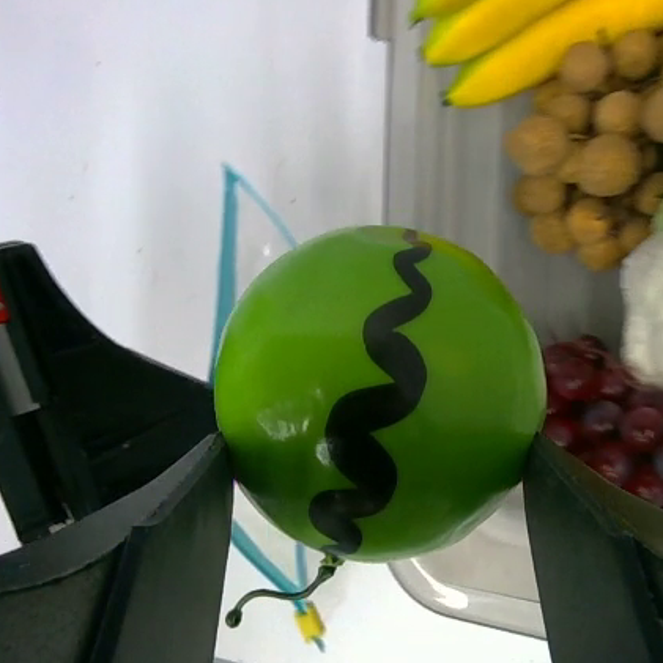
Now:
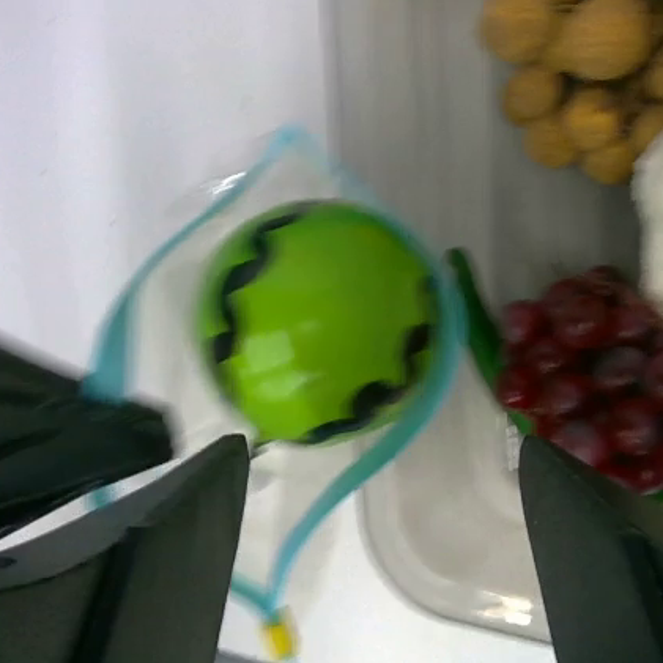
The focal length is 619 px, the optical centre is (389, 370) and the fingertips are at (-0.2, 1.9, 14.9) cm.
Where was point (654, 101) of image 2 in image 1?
[638, 215]
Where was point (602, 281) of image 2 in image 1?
[590, 348]
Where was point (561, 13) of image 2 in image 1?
[573, 142]
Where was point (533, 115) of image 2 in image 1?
[539, 211]
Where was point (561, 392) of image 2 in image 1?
[557, 433]
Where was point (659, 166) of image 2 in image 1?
[641, 266]
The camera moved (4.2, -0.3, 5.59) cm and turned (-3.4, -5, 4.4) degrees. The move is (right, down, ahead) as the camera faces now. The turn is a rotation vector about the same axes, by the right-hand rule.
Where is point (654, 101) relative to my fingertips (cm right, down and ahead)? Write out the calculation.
Match in image 1: (638, 215)
Lens distortion: small
Corrected for the turn = (638, 215) rotated by (3.4, 5, -4.4) degrees = (693, 146)
Disparity in y = 146 - 101 = 45 px
Pixels from centre = 146 - 370 = -224 px
Depth = (focal length × move down - pixels from centre × move ahead) / disparity = (619 × (-0.3) - (-224) × 5.59) / 45 = (-185.7 - (-1252.16)) / 45 = 1066.46 / 45 = 23.7 cm
Right of the camera ≈ 10.2 cm
Down from the camera ≈ -10.4 cm
From the fingertips = (right, down, depth) - fingertips = (10.2, -10.4, 23.7) - (-0.2, 1.9, 14.9) = (10.4, -12.3, 8.8) cm
If I closed now, would that point be between the fingertips? no
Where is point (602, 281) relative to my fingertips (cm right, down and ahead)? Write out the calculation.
Match in image 1: (590, 348)
Lens distortion: small
Corrected for the turn = (590, 348) rotated by (3.4, 5, -4.4) degrees = (649, 292)
Disparity in x = 649 - 602 = 47 px
Pixels from centre = 649 - 389 = 260 px
Depth = (focal length × move right - pixels from centre × move ahead) / disparity = (619 × 4.2 - 260 × 5.59) / 47 = (2599.8 - 1453.4) / 47 = 1146.4 / 47 = 24.4 cm
Right of the camera = (x - centre x) × depth / focal length = (602 - 389) × 24.4 / 619 = 8.4 cm
Down from the camera = (y - centre y) × depth / focal length = (281 - 370) × 24.4 / 619 = -3.5 cm
From the fingertips = (right, down, depth) - fingertips = (8.4, -3.5, 24.4) - (-0.2, 1.9, 14.9) = (8.6, -5.4, 9.5) cm
If I closed now, would that point be between the fingertips? no
